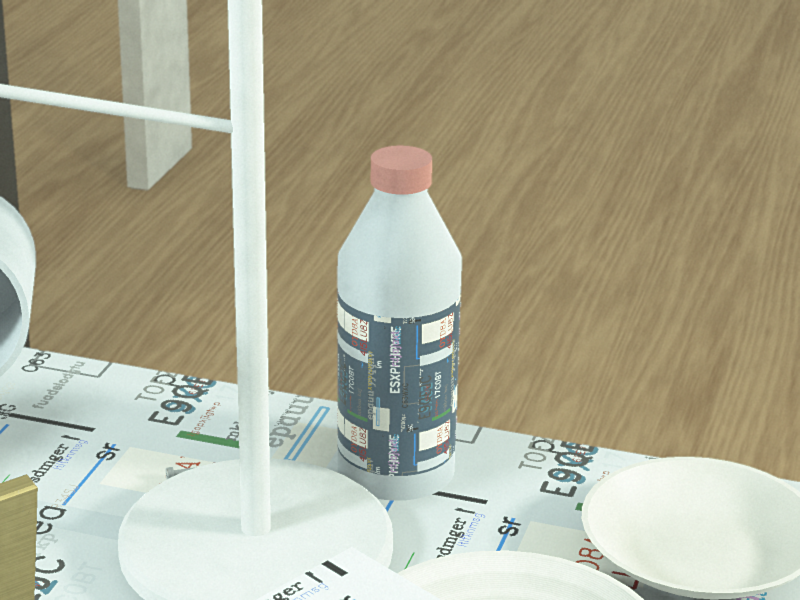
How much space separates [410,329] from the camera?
3.217 feet

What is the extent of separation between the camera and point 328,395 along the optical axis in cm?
231.9

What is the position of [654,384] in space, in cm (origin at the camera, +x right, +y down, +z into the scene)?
(30.2, 10.0, 235.4)

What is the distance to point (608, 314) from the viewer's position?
8.235 feet

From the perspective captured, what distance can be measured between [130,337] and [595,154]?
0.858 meters

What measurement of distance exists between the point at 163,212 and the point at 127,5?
28.9 cm

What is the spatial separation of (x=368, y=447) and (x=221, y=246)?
1.672 meters

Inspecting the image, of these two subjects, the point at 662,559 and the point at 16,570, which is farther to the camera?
the point at 662,559

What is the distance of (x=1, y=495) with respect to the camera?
0.681 meters

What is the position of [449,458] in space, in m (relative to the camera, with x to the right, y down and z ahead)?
(0.026, 0.083, 1.035)

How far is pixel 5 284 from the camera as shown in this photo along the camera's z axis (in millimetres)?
930

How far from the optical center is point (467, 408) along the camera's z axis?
2.298 meters

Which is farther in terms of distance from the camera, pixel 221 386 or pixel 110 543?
pixel 221 386

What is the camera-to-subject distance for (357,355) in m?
0.996

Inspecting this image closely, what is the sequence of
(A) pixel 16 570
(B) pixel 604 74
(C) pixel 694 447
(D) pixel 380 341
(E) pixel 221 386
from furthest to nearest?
(B) pixel 604 74
(C) pixel 694 447
(E) pixel 221 386
(D) pixel 380 341
(A) pixel 16 570

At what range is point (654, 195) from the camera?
2.836m

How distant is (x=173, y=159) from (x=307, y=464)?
190.2cm
